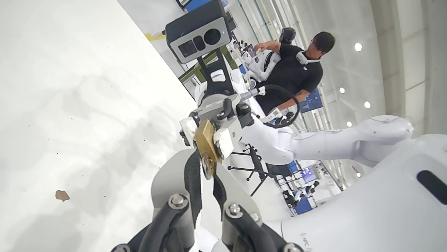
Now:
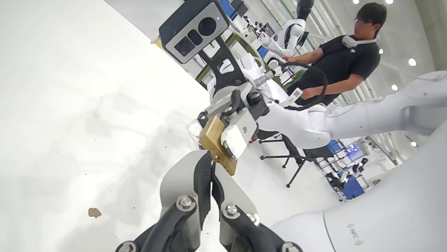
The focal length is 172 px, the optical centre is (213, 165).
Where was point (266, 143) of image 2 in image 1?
[235, 154]
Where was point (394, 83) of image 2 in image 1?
[349, 120]
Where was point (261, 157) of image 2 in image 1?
[228, 167]
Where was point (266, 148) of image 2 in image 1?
[234, 160]
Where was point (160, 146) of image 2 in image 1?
[139, 139]
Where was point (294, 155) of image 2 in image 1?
[258, 170]
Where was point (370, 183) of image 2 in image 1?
[318, 204]
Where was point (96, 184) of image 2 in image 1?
[67, 165]
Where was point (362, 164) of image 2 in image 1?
[314, 186]
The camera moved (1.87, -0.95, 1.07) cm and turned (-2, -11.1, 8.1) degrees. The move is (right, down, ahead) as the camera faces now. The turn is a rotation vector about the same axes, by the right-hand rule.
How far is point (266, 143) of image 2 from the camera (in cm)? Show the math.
Same point in image 1: (235, 154)
Lens distortion: small
Without the rotation = (235, 154) rotated by (2, 11.1, -8.1) degrees = (268, 142)
Shift in x = 268 − 266 = 2 px, too small to triangulate
Depth by eye ≈ 310.2 cm
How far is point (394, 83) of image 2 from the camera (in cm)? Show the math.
Same point in image 1: (349, 120)
Lens distortion: too large to triangulate
Depth by eye ≈ 388.5 cm
